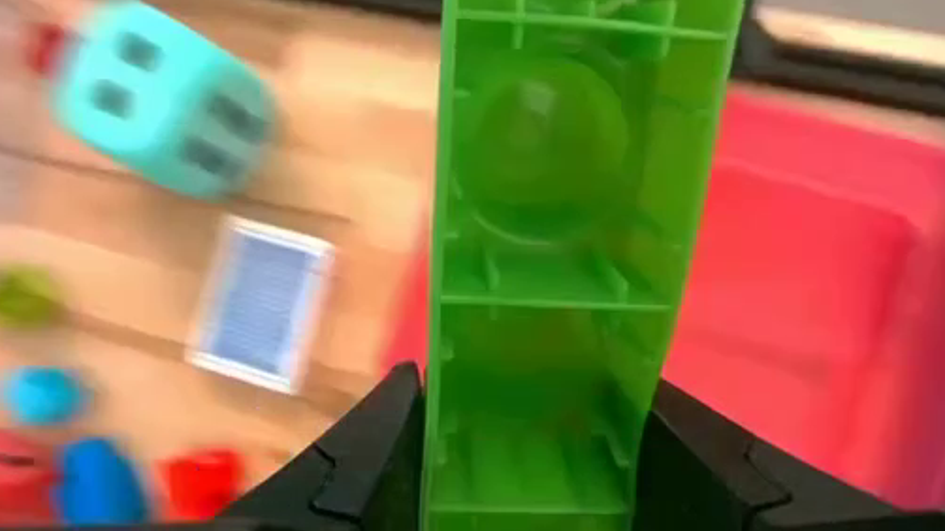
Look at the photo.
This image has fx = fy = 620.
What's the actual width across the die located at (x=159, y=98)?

7.6 cm

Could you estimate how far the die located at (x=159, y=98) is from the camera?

31.0 cm

